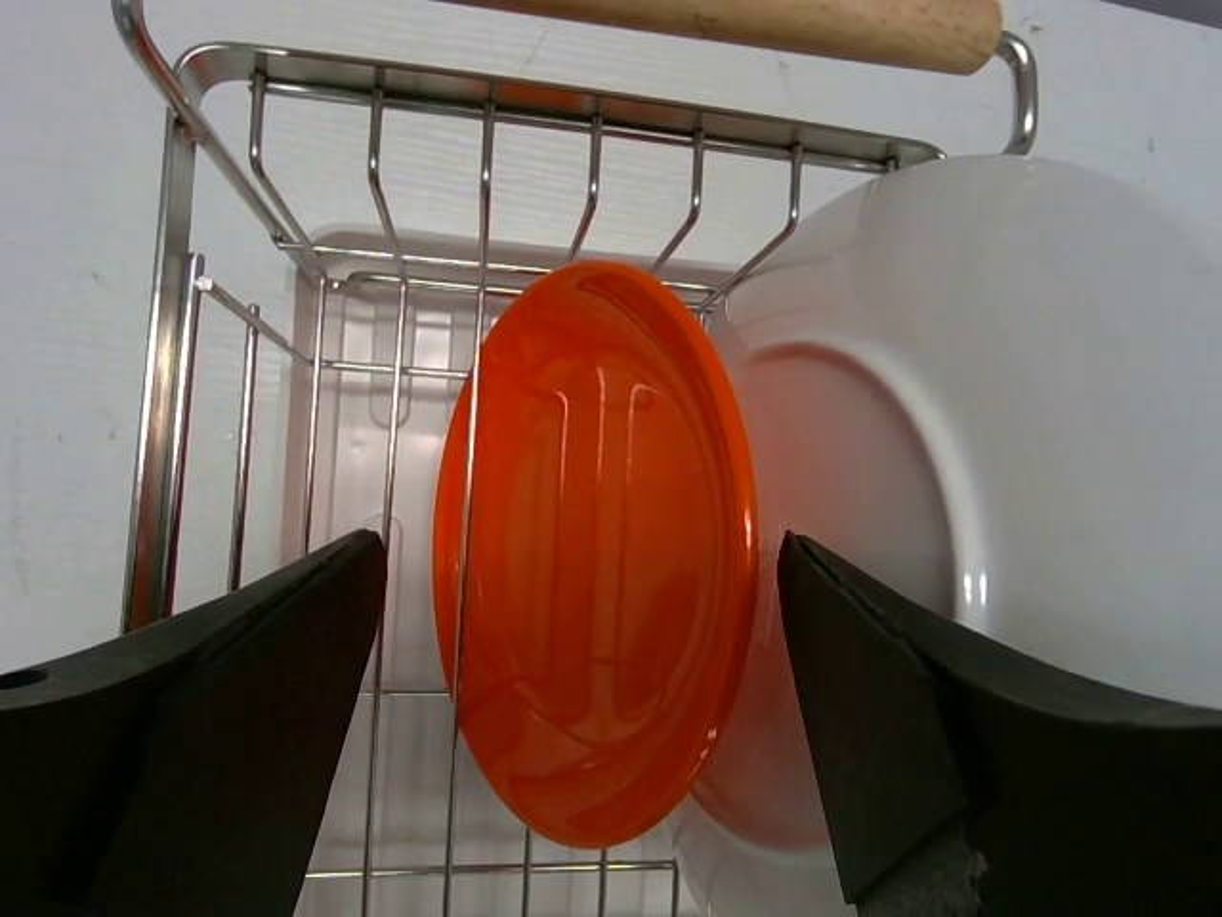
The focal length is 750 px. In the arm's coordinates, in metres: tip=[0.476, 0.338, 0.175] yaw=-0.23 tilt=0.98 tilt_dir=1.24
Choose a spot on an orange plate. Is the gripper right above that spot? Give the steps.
Orange plate: pixel (613, 497)
Spot straight below the gripper: (556, 548)
Gap right in the image ≈ 0.013 m
Gap up in the image ≈ 0.013 m
Image right, in the arm's axes = (cos(yaw), sin(yaw)) = (cos(-0.23), sin(-0.23)) = (0.974, -0.228)
Image up, in the arm's axes = (-sin(yaw), cos(yaw)) = (0.228, 0.974)
Move = gap right × image right + gap up × image up = 0.013 × (0.974, -0.228) + 0.013 × (0.228, 0.974) = (0.016, 0.010) m
Target = tip + move = (0.476, 0.338) + (0.016, 0.010) = (0.492, 0.348) m
Length of the move = √(0.016² + 0.010²) = 0.019 m
Lined up (within 0.02 m)? 0.019 < 0.02, so yes
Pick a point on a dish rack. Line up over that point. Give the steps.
Dish rack: pixel (388, 304)
Spot straight below the gripper: (556, 548)
Gap right in the image ≈ -0.059 m
Gap up in the image ≈ 0.091 m
Image right, in the arm's axes = (cos(yaw), sin(yaw)) = (cos(-0.23), sin(-0.23)) = (0.974, -0.228)
Image up, in the arm's axes = (-sin(yaw), cos(yaw)) = (0.228, 0.974)
Move = gap right × image right + gap up × image up = -0.059 × (0.974, -0.228) + 0.091 × (0.228, 0.974) = (-0.037, 0.102) m
Target = tip + move = (0.476, 0.338) + (-0.037, 0.102) = (0.439, 0.440) m
Length of the move = √((-0.037)² + 0.102²) = 0.109 m
Lined up before the move (within 0.02 m)? 0.109 ≥ 0.02, so no
